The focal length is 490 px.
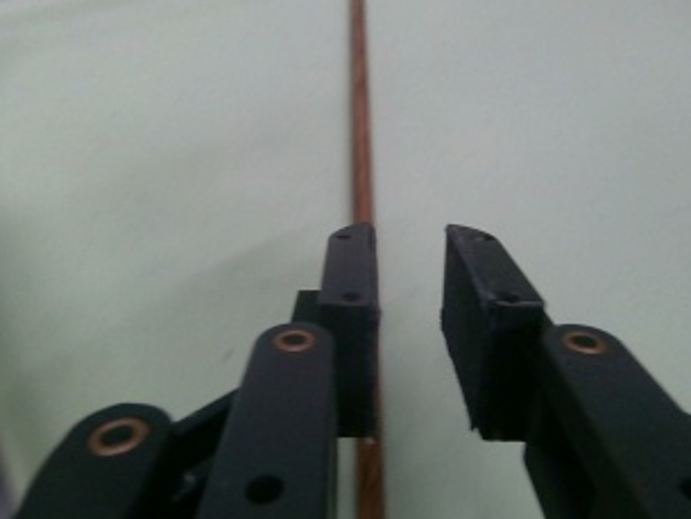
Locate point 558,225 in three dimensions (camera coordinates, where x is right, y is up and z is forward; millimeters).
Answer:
(69, 11, 157)

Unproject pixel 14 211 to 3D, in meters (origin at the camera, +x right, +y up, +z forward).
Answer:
(-0.085, 0.012, 0.129)

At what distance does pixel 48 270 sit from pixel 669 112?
222mm

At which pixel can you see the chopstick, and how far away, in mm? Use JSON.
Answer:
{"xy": [361, 123], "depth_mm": 160}

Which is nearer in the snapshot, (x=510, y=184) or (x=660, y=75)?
(x=510, y=184)

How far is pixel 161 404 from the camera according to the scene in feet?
0.376

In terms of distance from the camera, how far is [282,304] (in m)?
0.130

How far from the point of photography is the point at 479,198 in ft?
0.512

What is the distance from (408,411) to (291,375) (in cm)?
6.7

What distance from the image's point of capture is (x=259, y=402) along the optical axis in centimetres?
6.0

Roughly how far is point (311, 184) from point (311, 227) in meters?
0.015

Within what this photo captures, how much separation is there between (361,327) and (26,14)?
0.155 meters

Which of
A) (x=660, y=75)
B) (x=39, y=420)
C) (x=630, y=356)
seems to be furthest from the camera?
(x=660, y=75)

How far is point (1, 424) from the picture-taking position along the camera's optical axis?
10.8 centimetres

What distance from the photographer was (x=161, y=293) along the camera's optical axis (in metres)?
0.126

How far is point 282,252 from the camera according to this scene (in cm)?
13.6

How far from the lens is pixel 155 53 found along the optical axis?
0.158 m
